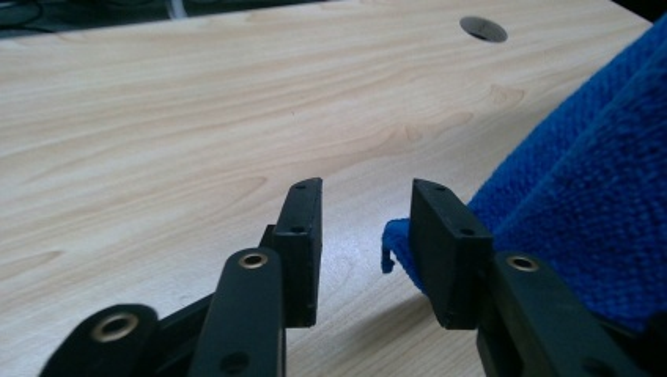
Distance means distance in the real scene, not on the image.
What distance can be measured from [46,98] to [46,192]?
0.07 meters

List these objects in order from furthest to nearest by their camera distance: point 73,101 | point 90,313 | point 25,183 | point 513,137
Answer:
point 513,137 > point 73,101 > point 25,183 > point 90,313

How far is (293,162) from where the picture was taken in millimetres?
201

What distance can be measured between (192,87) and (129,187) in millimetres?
86

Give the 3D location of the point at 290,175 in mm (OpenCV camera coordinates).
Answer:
(-25, -8, 195)

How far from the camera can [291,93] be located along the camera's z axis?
238 millimetres

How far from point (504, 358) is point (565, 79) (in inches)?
12.95

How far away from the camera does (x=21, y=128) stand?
0.19m

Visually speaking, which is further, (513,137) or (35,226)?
(513,137)

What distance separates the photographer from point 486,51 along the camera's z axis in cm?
31.7

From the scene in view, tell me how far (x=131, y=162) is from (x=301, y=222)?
0.15m

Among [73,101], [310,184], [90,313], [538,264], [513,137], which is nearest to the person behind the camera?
[538,264]

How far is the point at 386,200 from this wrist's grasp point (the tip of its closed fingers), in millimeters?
84

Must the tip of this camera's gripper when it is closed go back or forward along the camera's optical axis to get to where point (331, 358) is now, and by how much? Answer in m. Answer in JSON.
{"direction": "forward", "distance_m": 0.028}

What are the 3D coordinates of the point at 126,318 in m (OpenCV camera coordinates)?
(-0.035, 0.022, 0.057)

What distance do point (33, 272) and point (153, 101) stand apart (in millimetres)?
116

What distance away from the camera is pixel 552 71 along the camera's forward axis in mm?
313

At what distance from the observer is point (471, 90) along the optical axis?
0.899ft

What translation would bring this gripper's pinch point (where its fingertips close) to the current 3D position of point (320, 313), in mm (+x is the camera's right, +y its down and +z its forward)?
(-16, 48, 38)

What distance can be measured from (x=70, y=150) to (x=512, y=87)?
1.040 feet

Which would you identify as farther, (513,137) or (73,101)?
(513,137)

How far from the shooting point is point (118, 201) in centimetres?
16.9

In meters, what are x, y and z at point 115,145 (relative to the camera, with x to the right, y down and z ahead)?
(-0.122, -0.024, 0.189)

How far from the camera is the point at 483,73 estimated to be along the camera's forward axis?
29.3 centimetres

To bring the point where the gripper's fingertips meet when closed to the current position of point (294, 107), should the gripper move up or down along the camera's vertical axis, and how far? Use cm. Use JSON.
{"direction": "up", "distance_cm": 6.2}

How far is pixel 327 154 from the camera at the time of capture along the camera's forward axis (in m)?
0.21

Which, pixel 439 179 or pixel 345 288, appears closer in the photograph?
pixel 345 288
